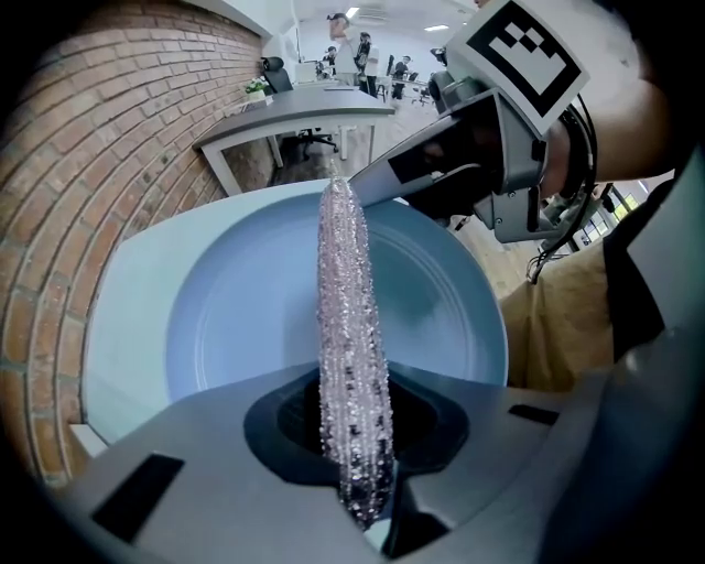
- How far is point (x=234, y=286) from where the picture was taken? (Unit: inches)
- ~5.2 in
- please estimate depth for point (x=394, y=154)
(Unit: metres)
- ~0.088 m
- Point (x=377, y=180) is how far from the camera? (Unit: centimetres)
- ~10.7 cm
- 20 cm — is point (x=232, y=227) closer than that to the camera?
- yes
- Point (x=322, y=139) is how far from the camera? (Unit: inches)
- ~67.5 in
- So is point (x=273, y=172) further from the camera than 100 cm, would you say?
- yes
